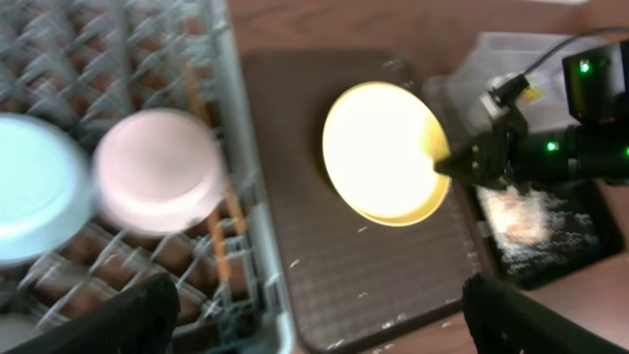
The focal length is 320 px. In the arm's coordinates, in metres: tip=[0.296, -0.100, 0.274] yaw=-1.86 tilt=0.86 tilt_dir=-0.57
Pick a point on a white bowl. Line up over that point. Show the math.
White bowl: at (46, 187)
Where the gripper would land: (235, 295)
Gap right in the image ≈ -0.158 m
Gap up in the image ≈ 0.075 m
Image right, in the arm's axes = (cos(yaw), sin(yaw)) = (cos(-1.86), sin(-1.86)) = (-0.285, -0.958)
Image up, in the arm's axes = (-sin(yaw), cos(yaw)) = (0.958, -0.285)
Move = gap right · image right + gap up · image up = -0.158 · (-0.285, -0.958) + 0.075 · (0.958, -0.285) = (0.117, 0.130) m
Goal = tip + move = (0.296, -0.100) + (0.117, 0.130) = (0.413, 0.030) m
Distance to move = √(0.117² + 0.130²) = 0.175 m
Lined up already (within 0.02 m)? 0.175 ≥ 0.02, so no
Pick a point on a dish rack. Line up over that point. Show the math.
Dish rack: at (101, 58)
Where the gripper would land: (235, 295)
Gap right in the image ≈ -0.177 m
Gap up in the image ≈ 0.251 m
Image right, in the arm's axes = (cos(yaw), sin(yaw)) = (cos(-1.86), sin(-1.86)) = (-0.285, -0.958)
Image up, in the arm's axes = (-sin(yaw), cos(yaw)) = (0.958, -0.285)
Move = gap right · image right + gap up · image up = -0.177 · (-0.285, -0.958) + 0.251 · (0.958, -0.285) = (0.291, 0.098) m
Goal = tip + move = (0.296, -0.100) + (0.291, 0.098) = (0.587, -0.002) m
Distance to move = √(0.291² + 0.098²) = 0.307 m
Lined up already (within 0.02 m)? 0.307 ≥ 0.02, so no
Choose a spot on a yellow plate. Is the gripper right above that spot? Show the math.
Yellow plate: at (385, 143)
Where the gripper would land: (235, 295)
Gap right in the image ≈ 0.194 m
Gap up in the image ≈ 0.212 m
Image right, in the arm's axes = (cos(yaw), sin(yaw)) = (cos(-1.86), sin(-1.86)) = (-0.285, -0.958)
Image up, in the arm's axes = (-sin(yaw), cos(yaw)) = (0.958, -0.285)
Move = gap right · image right + gap up · image up = 0.194 · (-0.285, -0.958) + 0.212 · (0.958, -0.285) = (0.148, -0.246) m
Goal = tip + move = (0.296, -0.100) + (0.148, -0.246) = (0.444, -0.346) m
Distance to move = √(0.148² + (-0.246)²) = 0.287 m
Lined up (within 0.02 m)? 0.287 ≥ 0.02, so no
